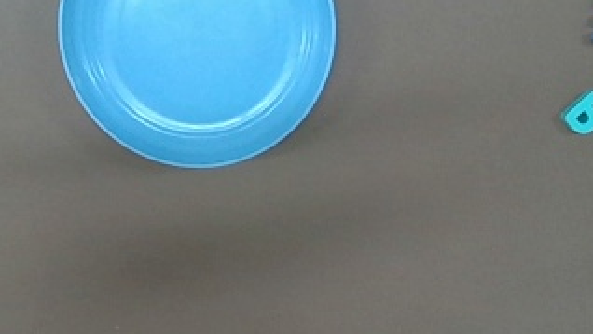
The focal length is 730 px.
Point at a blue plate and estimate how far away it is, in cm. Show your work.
Pixel: (196, 15)
Endpoints: (60, 27), (334, 27)
Apparent size = 334 - 60 = 274 px
Physical size ~ 19.6 cm
Distance = focal length * physical size / apparent size = 730 * 19.6 / 274 = 52.2 cm
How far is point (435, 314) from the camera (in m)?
0.61
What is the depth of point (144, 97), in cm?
54.3
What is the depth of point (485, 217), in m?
0.58
